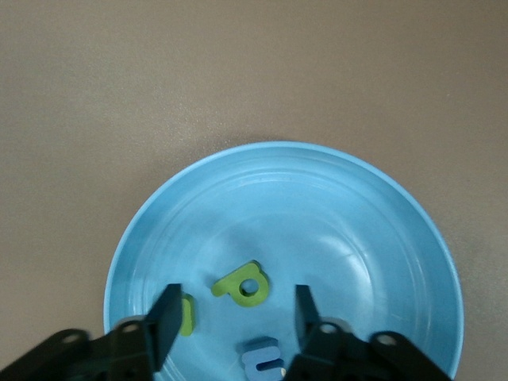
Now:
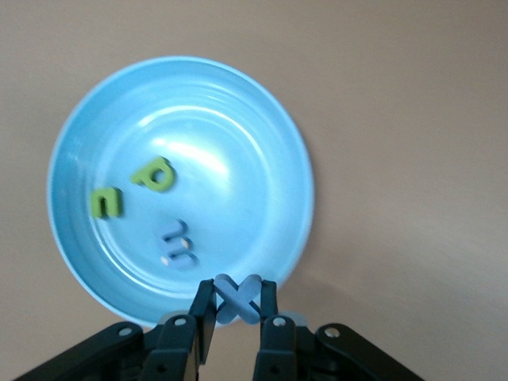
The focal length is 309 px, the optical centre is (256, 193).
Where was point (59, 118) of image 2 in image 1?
[105, 202]
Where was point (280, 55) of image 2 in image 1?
[404, 132]
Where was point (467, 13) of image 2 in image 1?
out of view
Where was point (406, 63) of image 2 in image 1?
out of view
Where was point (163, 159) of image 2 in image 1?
[257, 266]
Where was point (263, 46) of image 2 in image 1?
[383, 120]
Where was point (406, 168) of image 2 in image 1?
out of view
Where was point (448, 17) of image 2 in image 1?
out of view
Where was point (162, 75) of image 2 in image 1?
[260, 160]
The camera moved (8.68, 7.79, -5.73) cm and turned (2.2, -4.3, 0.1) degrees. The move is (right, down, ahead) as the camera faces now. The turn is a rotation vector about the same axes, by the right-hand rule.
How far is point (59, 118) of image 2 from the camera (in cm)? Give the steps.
Match in image 1: (105, 202)
Lens distortion: small
With the camera's turn undone = (105, 202) rotated by (-2.2, 4.3, -0.1) degrees = (133, 214)
Shift in y = 214 - 118 = 96 px
Pixels from centre = 214 - 193 = 21 px
Depth = (focal length * move down - pixels from centre * move ahead) / shift = (309 * 7.79 - 21 * (-5.73)) / 96 = (2407.11 - (-120.33)) / 96 = 2527.44 / 96 = 26.3 cm
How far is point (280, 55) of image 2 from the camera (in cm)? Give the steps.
Match in image 1: (404, 132)
Lens distortion: small
With the camera's turn undone = (404, 132) rotated by (-2.2, 4.3, -0.1) degrees = (432, 142)
Shift in x = 432 - 280 = 152 px
Pixels from centre = 432 - 256 = 176 px
Depth = (focal length * move right - pixels from centre * move ahead) / shift = (309 * 8.68 - 176 * (-5.73)) / 152 = (2682.12 - (-1008.48)) / 152 = 3690.6 / 152 = 24.3 cm
